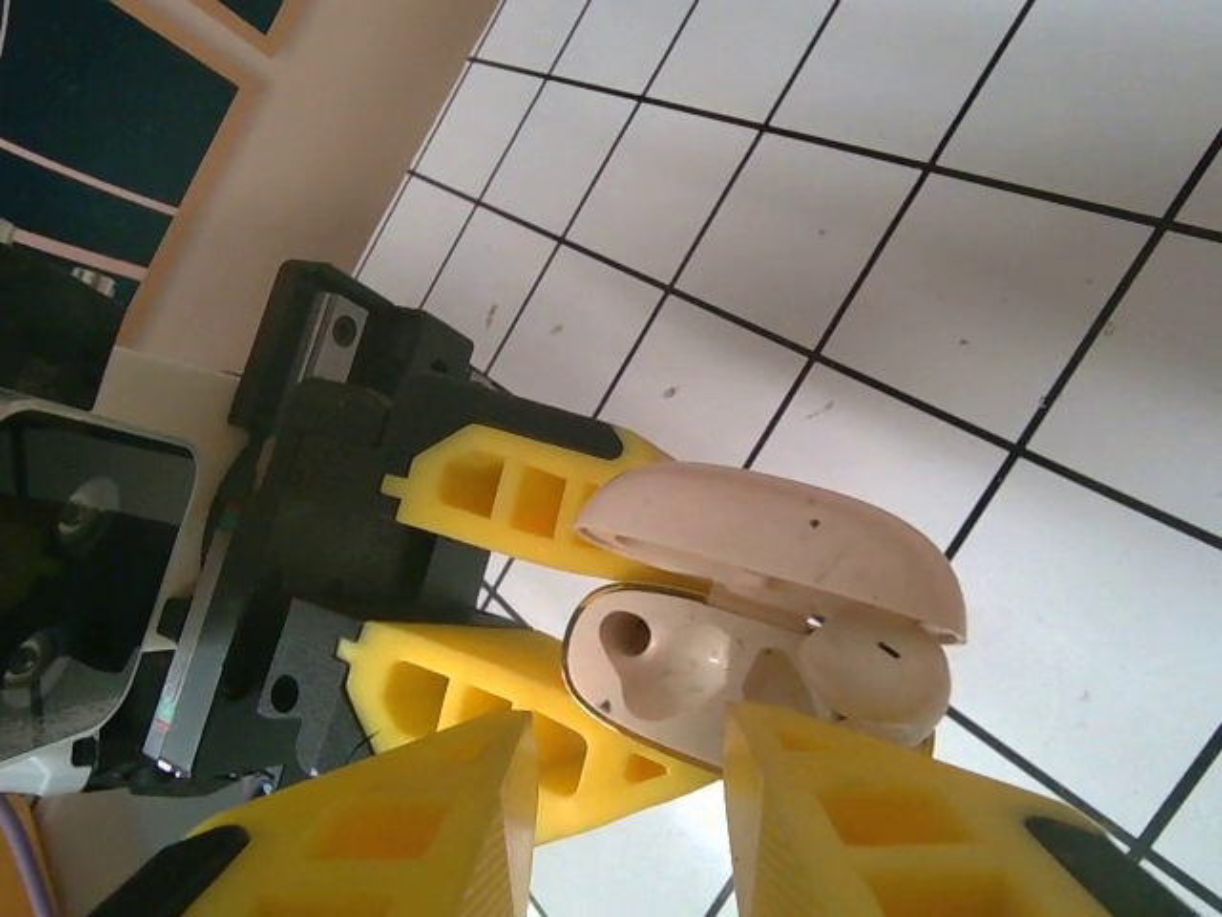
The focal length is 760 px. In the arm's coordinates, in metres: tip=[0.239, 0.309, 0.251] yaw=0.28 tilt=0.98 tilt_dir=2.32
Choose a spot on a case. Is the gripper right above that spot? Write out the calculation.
Case: pixel (726, 669)
Where the gripper would land: (692, 746)
Gap right in the image: about 0.005 m
Gap up in the image: about 0.011 m
Image right, in the arm's axes = (cos(yaw), sin(yaw)) = (cos(0.28), sin(0.28)) = (0.961, 0.276)
Image up, in the arm's axes = (-sin(yaw), cos(yaw)) = (-0.276, 0.961)
Move = gap right * image right + gap up * image up = 0.005 * (0.961, 0.276) + 0.011 * (-0.276, 0.961) = (0.002, 0.012) m
New position = tip + move = (0.239, 0.309) + (0.002, 0.012) = (0.241, 0.321) m
Length of the move = sqrt(0.002^2 + 0.012^2) = 0.012 m
Lined up (within 0.02 m)? 0.012 < 0.02, so yes
